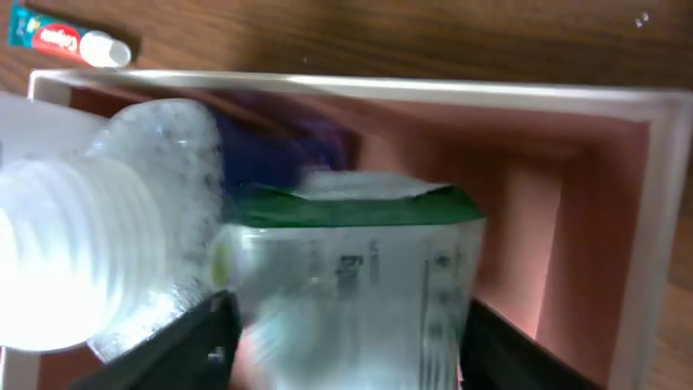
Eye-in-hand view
vertical gripper-frame offset to the white plastic Pantene tube located at <82, 233>?
a) down 3.4 centimetres b) up 3.4 centimetres
b
To grab the white plastic Pantene tube located at <82, 233>, do I steer left or right?
a) left b) right
a
